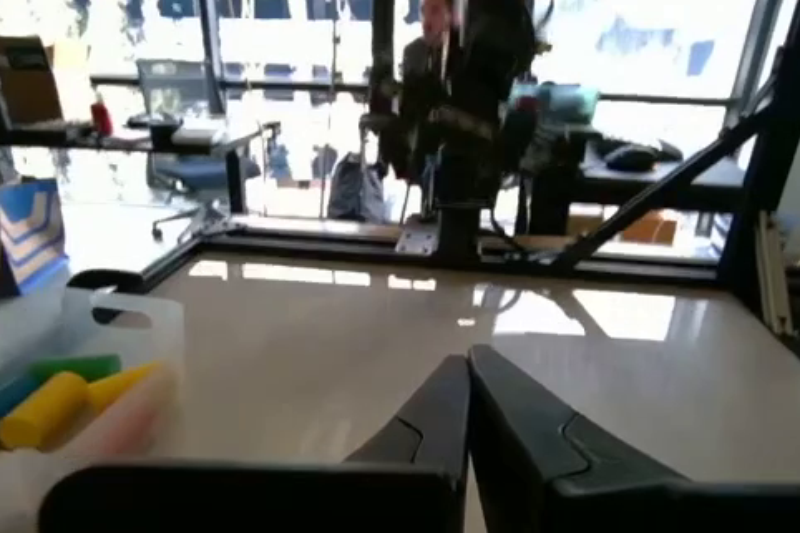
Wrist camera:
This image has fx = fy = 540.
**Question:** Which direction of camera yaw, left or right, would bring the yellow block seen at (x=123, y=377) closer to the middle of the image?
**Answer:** Left

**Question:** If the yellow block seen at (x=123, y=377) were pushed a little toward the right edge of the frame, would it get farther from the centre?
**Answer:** No

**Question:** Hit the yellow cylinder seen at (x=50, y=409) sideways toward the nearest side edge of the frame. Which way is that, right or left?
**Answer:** Left

